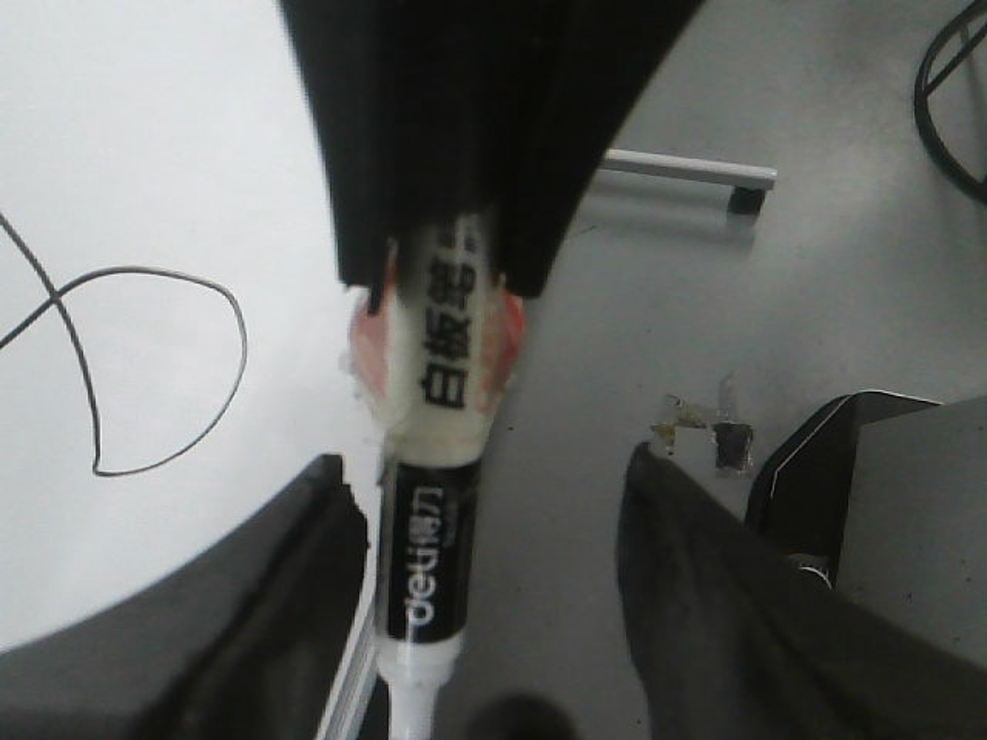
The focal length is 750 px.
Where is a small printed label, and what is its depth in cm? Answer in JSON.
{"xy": [434, 509], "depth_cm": 9.9}
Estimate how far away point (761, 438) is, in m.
1.082
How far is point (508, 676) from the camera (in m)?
1.002
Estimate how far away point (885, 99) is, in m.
1.306
